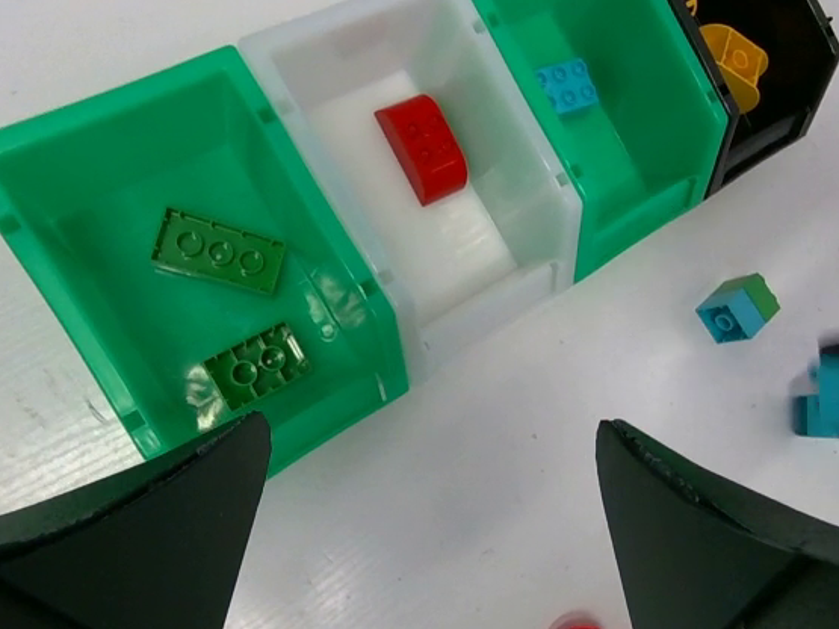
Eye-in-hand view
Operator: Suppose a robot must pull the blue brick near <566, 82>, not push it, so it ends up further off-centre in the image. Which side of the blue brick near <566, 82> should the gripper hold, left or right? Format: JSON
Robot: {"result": "right"}
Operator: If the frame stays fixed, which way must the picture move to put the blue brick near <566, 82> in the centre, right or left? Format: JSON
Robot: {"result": "left"}
